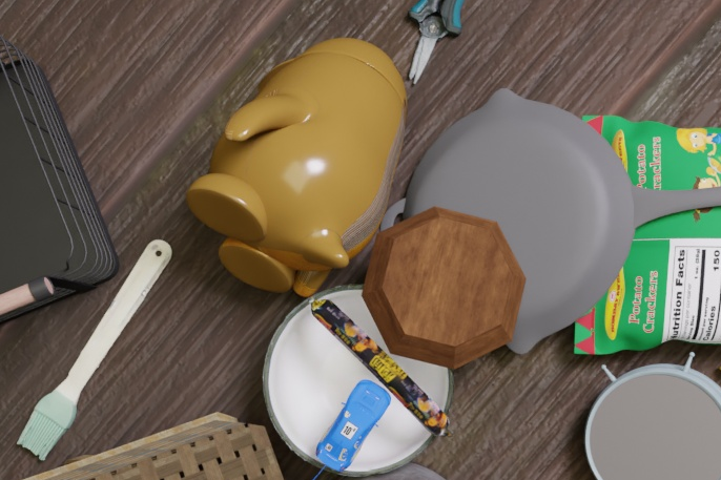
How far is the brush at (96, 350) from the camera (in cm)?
83.8
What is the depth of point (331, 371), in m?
0.77
